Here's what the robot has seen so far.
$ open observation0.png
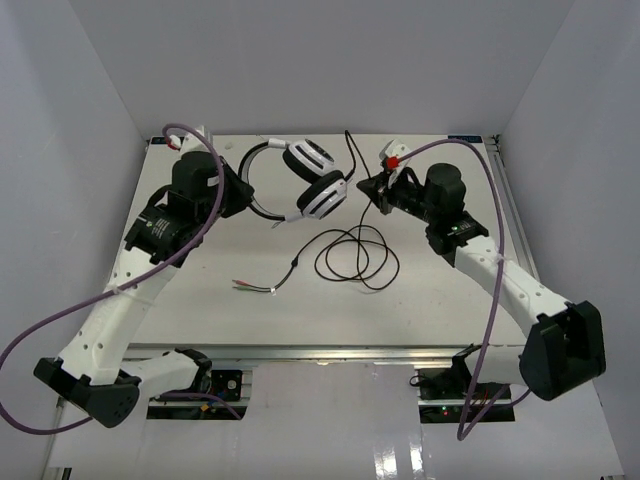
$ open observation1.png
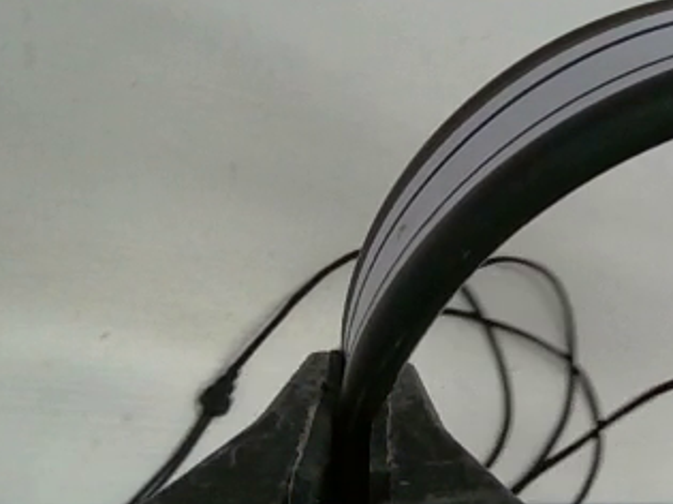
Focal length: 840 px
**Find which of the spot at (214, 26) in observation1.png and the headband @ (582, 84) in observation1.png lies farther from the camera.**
spot at (214, 26) in observation1.png

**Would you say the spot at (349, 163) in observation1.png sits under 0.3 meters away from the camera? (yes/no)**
no

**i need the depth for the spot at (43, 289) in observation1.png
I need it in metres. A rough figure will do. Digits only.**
0.43

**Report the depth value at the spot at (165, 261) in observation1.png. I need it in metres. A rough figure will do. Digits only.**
0.46

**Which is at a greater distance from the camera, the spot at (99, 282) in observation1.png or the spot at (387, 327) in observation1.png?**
spot at (99, 282) in observation1.png

